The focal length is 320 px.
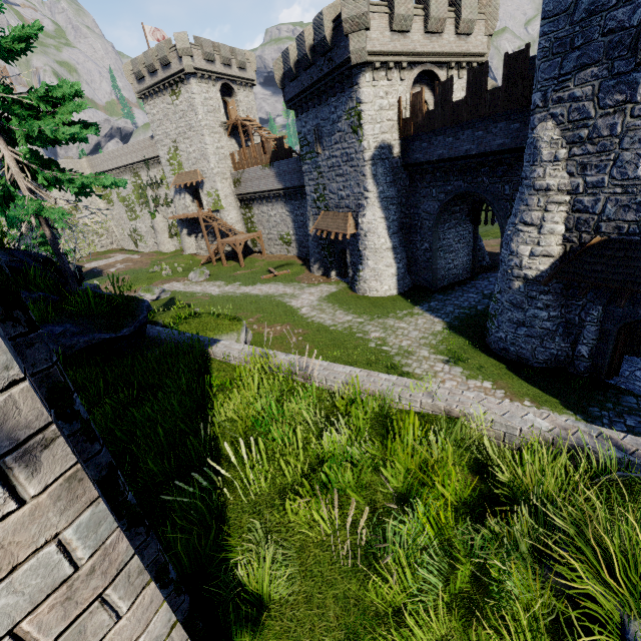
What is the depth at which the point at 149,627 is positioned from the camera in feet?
4.90

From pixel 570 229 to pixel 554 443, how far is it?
1059 centimetres

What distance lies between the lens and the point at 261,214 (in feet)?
129

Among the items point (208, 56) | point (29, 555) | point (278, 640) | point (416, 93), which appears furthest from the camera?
point (208, 56)

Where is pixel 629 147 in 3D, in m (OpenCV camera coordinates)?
(9.26, -5.18, 9.60)

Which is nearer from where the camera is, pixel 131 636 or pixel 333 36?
pixel 131 636

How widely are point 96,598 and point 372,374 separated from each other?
5.27m

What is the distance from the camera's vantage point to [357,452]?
4254 mm

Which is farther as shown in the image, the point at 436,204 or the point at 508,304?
the point at 436,204

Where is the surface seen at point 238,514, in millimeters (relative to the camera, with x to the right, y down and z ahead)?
(-975, 2315, 3828)

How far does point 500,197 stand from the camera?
16.8m

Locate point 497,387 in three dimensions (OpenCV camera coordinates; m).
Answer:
(6.98, 2.63, 12.66)

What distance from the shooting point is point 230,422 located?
539 centimetres

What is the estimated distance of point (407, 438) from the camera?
172 inches

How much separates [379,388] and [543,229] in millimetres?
10735

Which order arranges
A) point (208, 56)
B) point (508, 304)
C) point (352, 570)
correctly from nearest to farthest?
point (352, 570)
point (508, 304)
point (208, 56)

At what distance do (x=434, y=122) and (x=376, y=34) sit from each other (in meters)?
5.67

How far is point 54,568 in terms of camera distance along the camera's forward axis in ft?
3.73

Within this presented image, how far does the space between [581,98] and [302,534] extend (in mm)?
14367

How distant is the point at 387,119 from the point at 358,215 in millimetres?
5994

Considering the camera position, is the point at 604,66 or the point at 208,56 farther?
the point at 208,56

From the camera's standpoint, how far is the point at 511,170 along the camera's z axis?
15805mm

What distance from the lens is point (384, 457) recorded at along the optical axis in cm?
429
